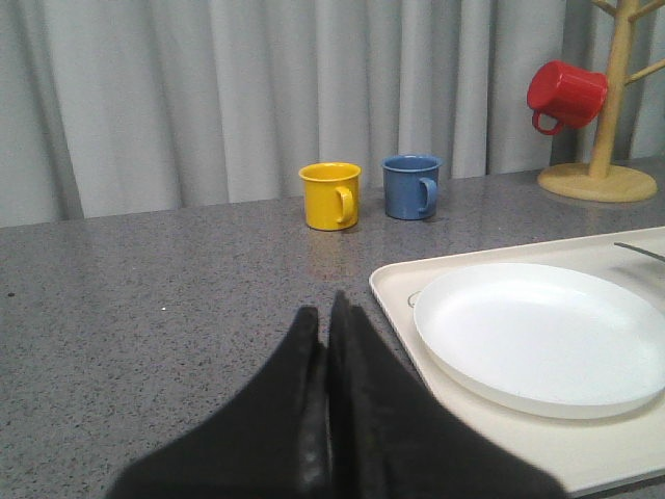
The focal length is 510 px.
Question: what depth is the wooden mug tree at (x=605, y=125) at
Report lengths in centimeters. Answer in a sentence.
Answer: In camera coordinates, the wooden mug tree at (x=605, y=125) has a depth of 71.2 centimeters.

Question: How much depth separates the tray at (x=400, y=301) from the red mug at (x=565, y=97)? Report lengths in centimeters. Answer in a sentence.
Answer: The camera's distance to the red mug at (x=565, y=97) is greater than its distance to the tray at (x=400, y=301) by 19.5 centimeters.

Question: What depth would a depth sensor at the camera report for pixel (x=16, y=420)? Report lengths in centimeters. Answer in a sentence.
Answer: From the lens, pixel (x=16, y=420) is about 34.7 centimeters away.

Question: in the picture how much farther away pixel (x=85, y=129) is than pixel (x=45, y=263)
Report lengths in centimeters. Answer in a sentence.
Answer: The extra depth of pixel (x=85, y=129) over pixel (x=45, y=263) is 8.9 centimeters.

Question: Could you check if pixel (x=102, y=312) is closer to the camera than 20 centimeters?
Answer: No

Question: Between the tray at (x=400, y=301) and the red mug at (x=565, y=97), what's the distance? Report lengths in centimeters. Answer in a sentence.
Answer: The distance of the tray at (x=400, y=301) from the red mug at (x=565, y=97) is about 38.7 centimeters.

